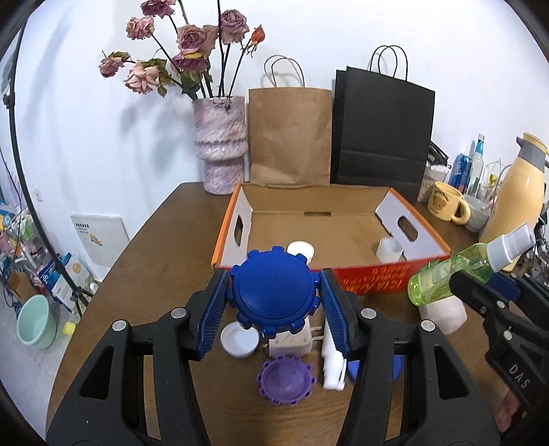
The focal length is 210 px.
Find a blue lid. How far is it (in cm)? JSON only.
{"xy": [273, 293], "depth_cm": 10.5}
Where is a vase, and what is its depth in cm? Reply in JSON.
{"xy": [220, 118], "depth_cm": 40.6}
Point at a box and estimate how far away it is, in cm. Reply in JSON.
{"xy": [346, 222], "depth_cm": 41.8}
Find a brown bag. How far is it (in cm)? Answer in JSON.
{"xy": [290, 121], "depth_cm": 46.5}
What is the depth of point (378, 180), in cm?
47.6
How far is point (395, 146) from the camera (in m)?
0.429
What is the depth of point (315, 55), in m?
0.415
